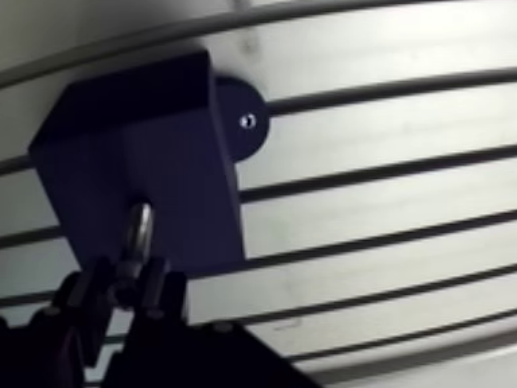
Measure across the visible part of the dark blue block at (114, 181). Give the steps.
Physical span ~ 7.5 cm
Edge pixels: (49, 196), (228, 155)
Apparent span = sqrt((228 - 49)**2 + (196 - 155)**2) = 184 px
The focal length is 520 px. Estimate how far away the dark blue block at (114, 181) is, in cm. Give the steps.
Distance from the camera = focal length * physical span / apparent span = 520 * 7.5 / 184 = 21.2 cm
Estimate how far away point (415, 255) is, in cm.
32.0
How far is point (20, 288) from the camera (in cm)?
33.3
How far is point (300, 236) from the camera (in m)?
0.310
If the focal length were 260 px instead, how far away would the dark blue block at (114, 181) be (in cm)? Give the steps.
Distance from the camera = focal length * physical span / apparent span = 260 * 7.5 / 184 = 10.6 cm
